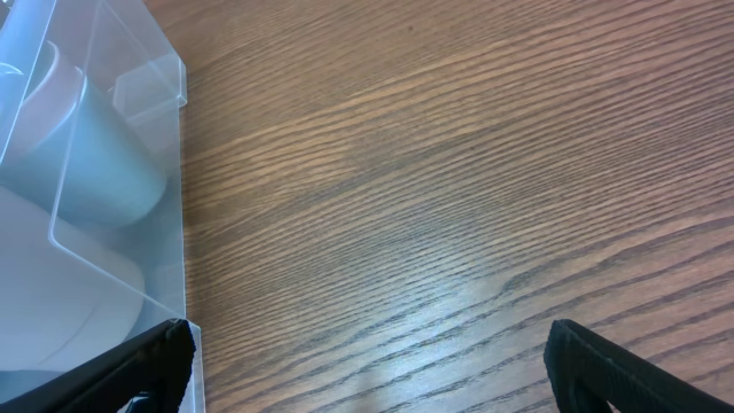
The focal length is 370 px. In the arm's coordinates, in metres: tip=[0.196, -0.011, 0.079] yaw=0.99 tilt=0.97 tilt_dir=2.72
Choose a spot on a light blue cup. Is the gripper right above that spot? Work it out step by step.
Light blue cup: pixel (112, 178)
Spot straight below the gripper: (409, 376)
Gap right in the picture ≈ -0.152 m
Gap up in the picture ≈ 0.098 m
Picture right, in the arm's axes = (cos(yaw), sin(yaw)) = (cos(0.99), sin(0.99)) = (0.549, 0.836)
Picture up, in the arm's axes = (-sin(yaw), cos(yaw)) = (-0.836, 0.549)
Move = gap right × picture right + gap up × picture up = -0.152 × (0.549, 0.836) + 0.098 × (-0.836, 0.549) = (-0.165, -0.073) m
Goal = tip + move = (0.196, -0.011) + (-0.165, -0.073) = (0.031, -0.084) m
Distance to move = √((-0.165)² + (-0.073)²) = 0.180 m
Lined up (within 0.02 m)? 0.180 ≥ 0.02, so no
